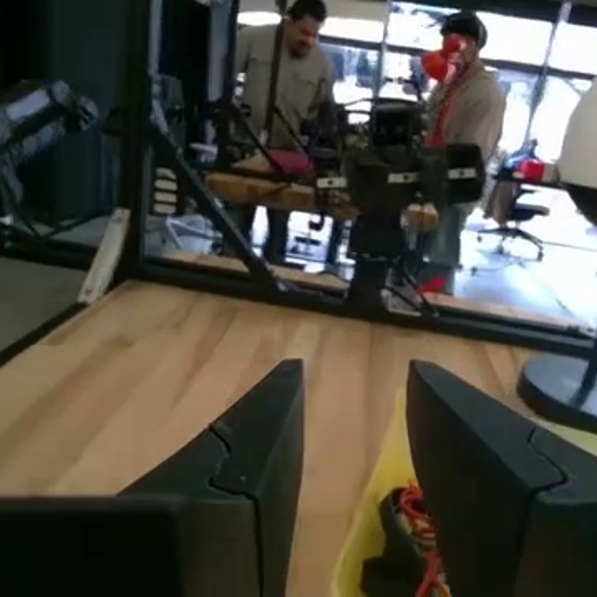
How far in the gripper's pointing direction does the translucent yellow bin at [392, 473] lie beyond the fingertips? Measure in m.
0.255
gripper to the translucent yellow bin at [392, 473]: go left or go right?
right
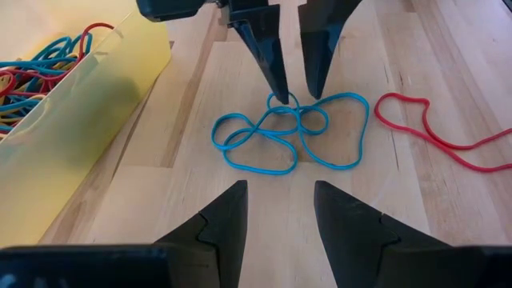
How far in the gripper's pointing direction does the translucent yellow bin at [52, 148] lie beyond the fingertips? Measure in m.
0.054
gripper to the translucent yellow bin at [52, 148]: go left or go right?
left
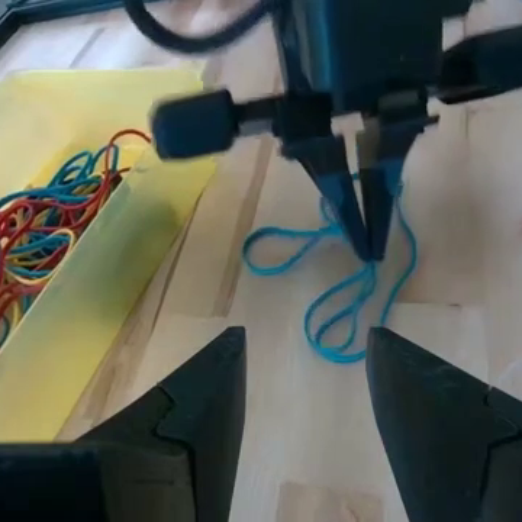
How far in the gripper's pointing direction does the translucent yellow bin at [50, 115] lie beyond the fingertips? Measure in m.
0.313
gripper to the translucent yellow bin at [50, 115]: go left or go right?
left
